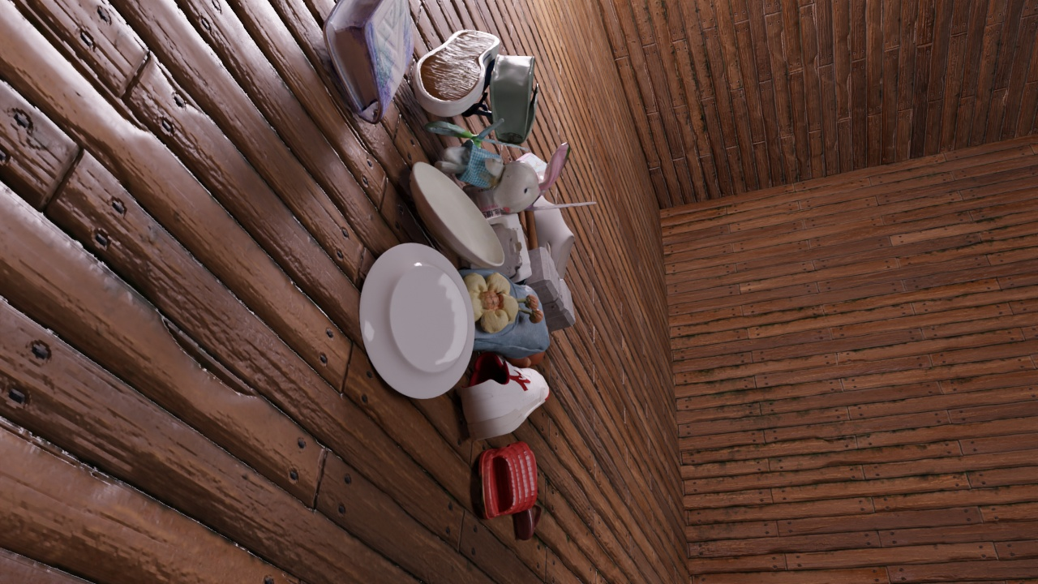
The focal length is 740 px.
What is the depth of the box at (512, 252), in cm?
113.0
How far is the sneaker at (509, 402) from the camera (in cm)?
112.5
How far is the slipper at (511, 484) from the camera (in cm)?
114.0
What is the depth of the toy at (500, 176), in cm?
112.5
